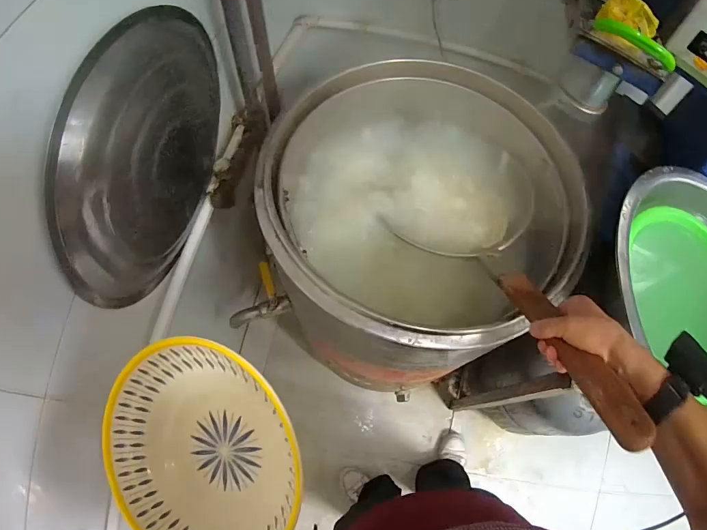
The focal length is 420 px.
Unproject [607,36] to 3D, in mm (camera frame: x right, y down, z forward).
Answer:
(270, -266, 350)

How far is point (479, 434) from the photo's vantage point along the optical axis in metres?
1.20

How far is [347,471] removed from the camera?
1.16 m

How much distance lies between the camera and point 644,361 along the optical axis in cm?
29.9

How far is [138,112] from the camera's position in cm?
45.2

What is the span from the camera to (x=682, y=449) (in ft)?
0.82

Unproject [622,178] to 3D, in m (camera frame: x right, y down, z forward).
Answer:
(0.464, -0.170, 0.616)

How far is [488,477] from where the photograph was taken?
3.647 feet

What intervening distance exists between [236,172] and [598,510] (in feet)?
5.03

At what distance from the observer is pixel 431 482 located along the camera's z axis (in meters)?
0.97

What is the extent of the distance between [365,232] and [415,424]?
30.98 inches

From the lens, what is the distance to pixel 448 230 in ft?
2.16

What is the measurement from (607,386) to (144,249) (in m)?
0.60

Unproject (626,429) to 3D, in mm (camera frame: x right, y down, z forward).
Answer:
(215, 121, 259)

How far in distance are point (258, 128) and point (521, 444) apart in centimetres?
121.2

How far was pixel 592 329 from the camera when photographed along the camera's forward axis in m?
0.34

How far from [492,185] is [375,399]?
77.7 cm

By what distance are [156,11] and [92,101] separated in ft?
0.58
